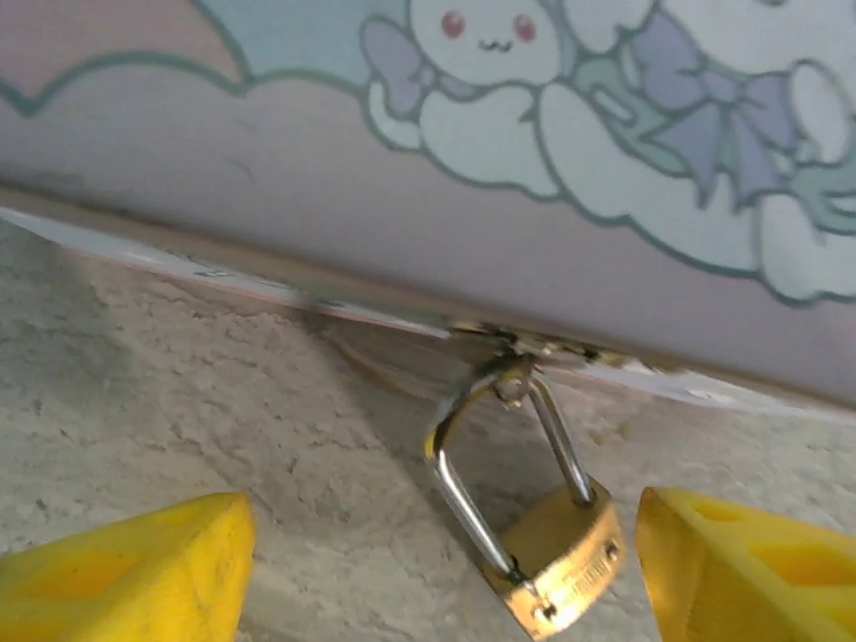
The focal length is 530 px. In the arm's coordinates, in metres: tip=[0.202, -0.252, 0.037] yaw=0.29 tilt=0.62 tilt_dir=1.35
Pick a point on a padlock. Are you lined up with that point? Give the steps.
Padlock: pixel (555, 562)
Where the gripper would land if lowered straight down: (441, 519)
Error right in the image: about 0.024 m
Error up in the image: about -0.010 m
Image right, in the arm's axes = (cos(yaw), sin(yaw)) = (cos(0.29), sin(0.29)) = (0.958, 0.286)
Image up, in the arm's axes = (-sin(yaw), cos(yaw)) = (-0.286, 0.958)
Move = error right * image right + error up * image up = 0.024 * (0.958, 0.286) + (-0.010) * (-0.286, 0.958) = (0.026, -0.003) m
Target = tip + move = (0.202, -0.252) + (0.026, -0.003) = (0.228, -0.255) m
Distance to move = sqrt(0.026^2 + (-0.003)^2) = 0.026 m
Lined up (within 0.02 m)? 0.026 >= 0.02, so no
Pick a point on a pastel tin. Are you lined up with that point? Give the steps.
Pastel tin: pixel (268, 147)
Where the gripper would land if lowered straight down: (441, 519)
Error right in the image: about -0.030 m
Error up in the image: about 0.043 m
Image right, in the arm's axes = (cos(yaw), sin(yaw)) = (cos(0.29), sin(0.29)) = (0.958, 0.286)
Image up, in the arm's axes = (-sin(yaw), cos(yaw)) = (-0.286, 0.958)
Move = error right * image right + error up * image up = -0.030 * (0.958, 0.286) + 0.043 * (-0.286, 0.958) = (-0.041, 0.033) m
Target = tip + move = (0.202, -0.252) + (-0.041, 0.033) = (0.161, -0.219) m
Distance to move = sqrt((-0.041)^2 + 0.033^2) = 0.053 m
Lined up (within 0.02 m)? 0.053 >= 0.02, so no
